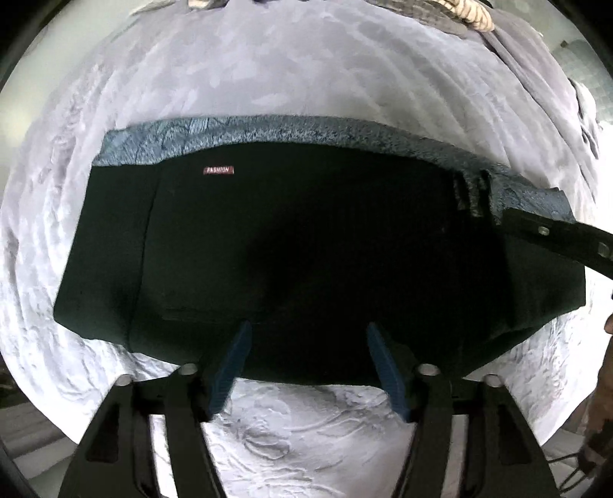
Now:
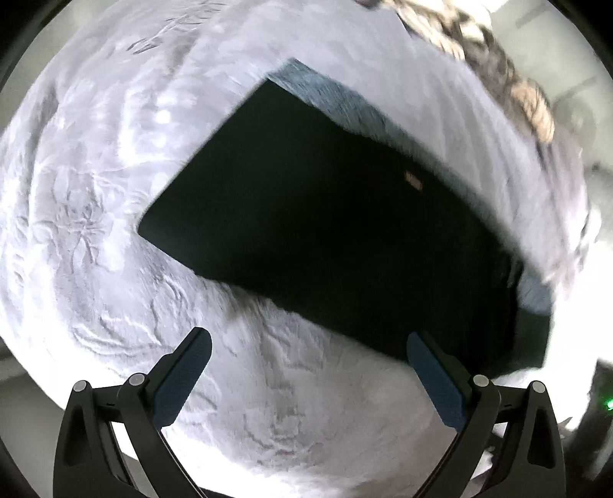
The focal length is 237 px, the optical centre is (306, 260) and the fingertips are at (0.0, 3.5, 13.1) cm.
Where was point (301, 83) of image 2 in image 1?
[112, 151]
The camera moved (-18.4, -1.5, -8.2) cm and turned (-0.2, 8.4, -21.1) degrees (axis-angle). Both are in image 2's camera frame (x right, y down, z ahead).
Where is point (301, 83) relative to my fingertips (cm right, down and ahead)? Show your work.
Same point in image 1: (112, 151)
Lens distortion: too large to triangulate
Estimated depth: about 18.8 cm
Right of the camera: about -0.5 cm
Down from the camera: about -17.7 cm
Offset = (right, down, depth) - fingertips = (-0.5, -17.7, 18.8) - (0.0, 3.5, 13.1) = (-0.5, -21.2, 5.7) cm
Between the fingers? no
